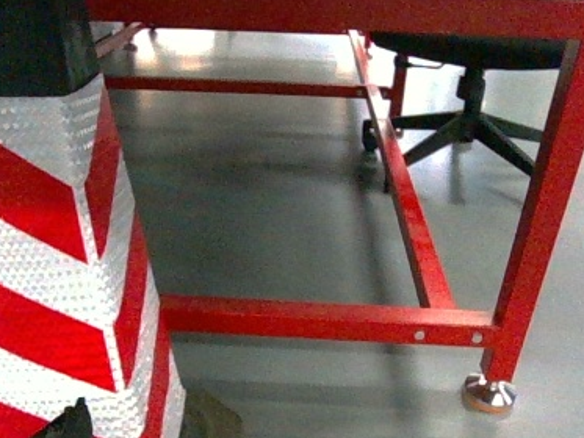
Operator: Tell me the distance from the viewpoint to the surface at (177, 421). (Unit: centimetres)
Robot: About 71.5 cm.
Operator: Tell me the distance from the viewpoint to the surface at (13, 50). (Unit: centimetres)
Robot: About 47.7 cm.
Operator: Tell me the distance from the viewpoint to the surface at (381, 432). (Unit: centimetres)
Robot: About 88.2 cm.
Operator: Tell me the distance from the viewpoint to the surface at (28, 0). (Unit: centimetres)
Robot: About 47.1 cm.
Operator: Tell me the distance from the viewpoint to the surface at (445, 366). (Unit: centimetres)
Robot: About 102.5 cm.
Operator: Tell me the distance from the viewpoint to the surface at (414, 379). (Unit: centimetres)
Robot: About 99.1 cm.
